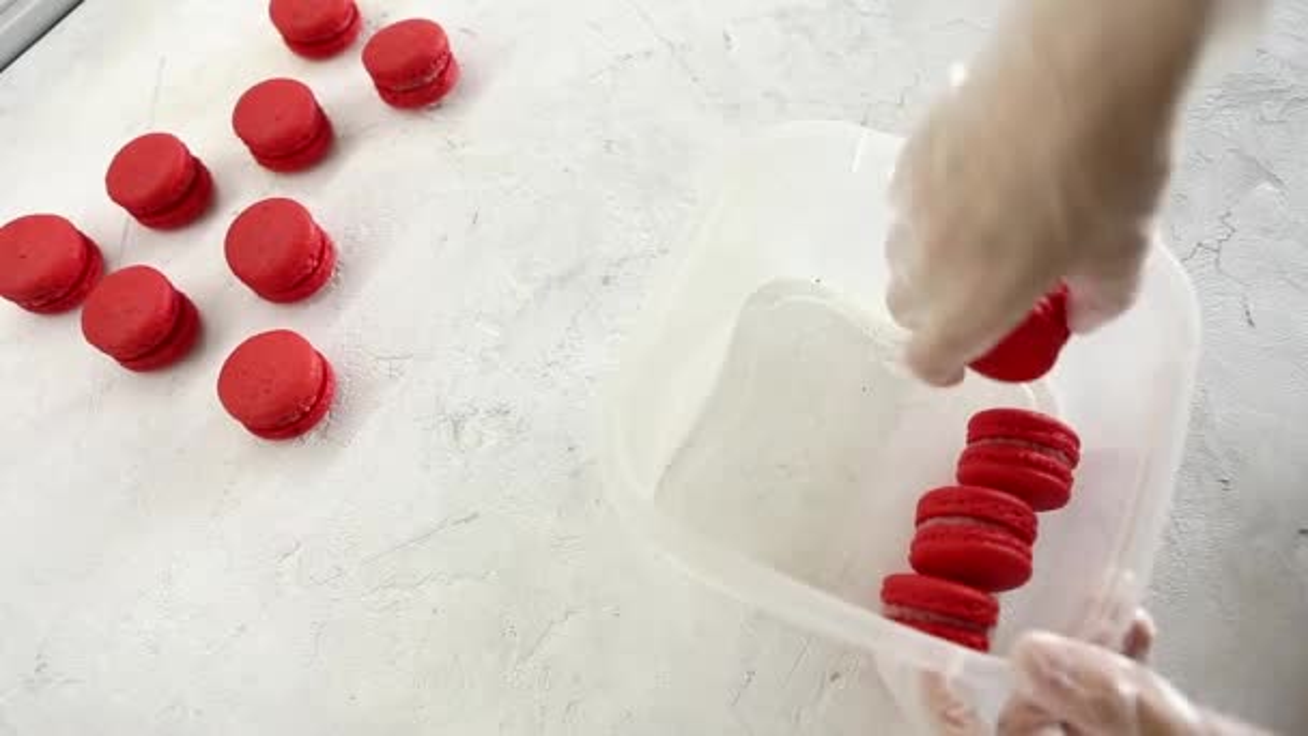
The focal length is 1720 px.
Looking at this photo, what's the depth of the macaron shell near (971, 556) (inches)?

approximately 25.2 inches

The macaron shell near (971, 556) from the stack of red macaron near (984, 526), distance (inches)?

approximately 0.6 inches

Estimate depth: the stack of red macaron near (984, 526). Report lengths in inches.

approximately 25.5 inches

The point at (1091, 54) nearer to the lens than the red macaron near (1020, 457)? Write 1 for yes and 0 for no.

1

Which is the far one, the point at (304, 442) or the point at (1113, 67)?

the point at (304, 442)

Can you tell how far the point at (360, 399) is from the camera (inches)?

approximately 29.8 inches

